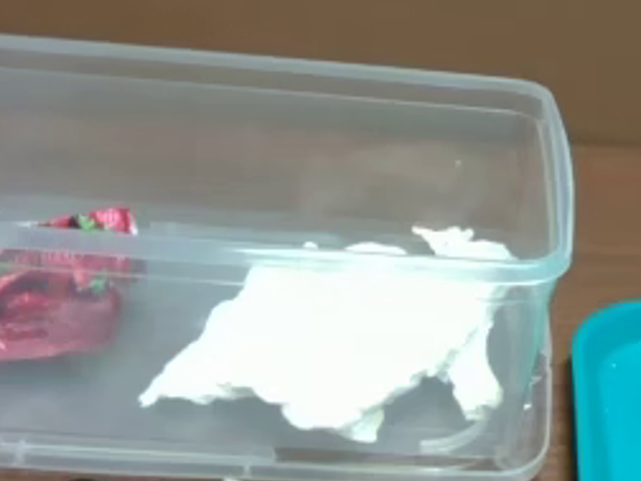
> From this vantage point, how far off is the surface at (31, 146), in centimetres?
48.6 centimetres.
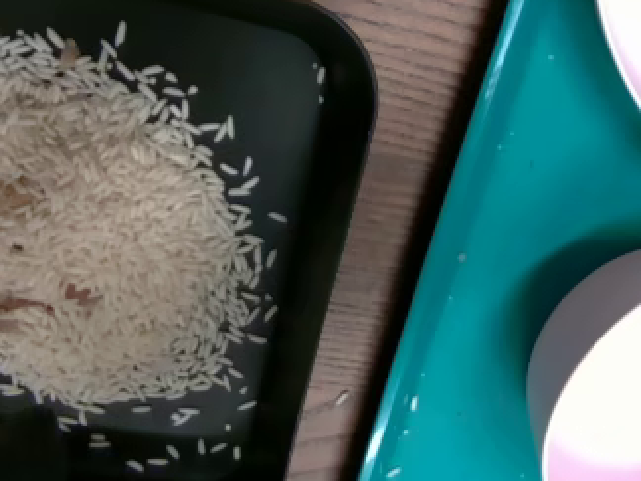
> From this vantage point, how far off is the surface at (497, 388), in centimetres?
24.1 centimetres.
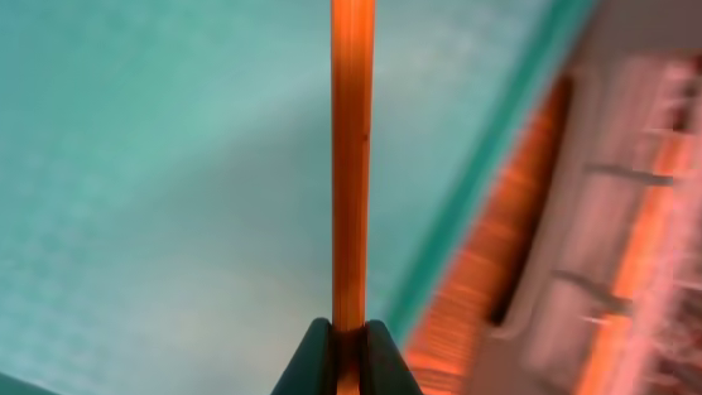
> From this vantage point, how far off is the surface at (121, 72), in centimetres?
21.9 centimetres.
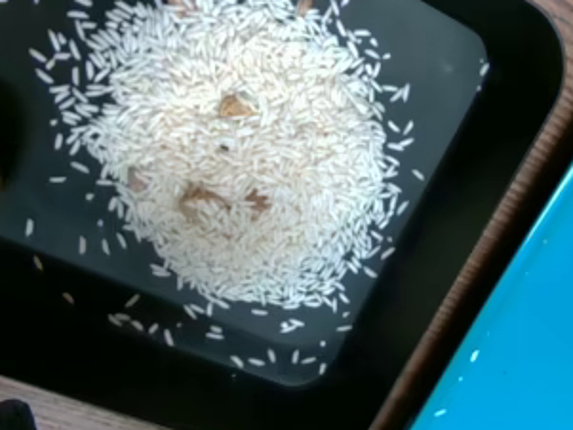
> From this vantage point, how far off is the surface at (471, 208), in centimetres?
22.2 centimetres.
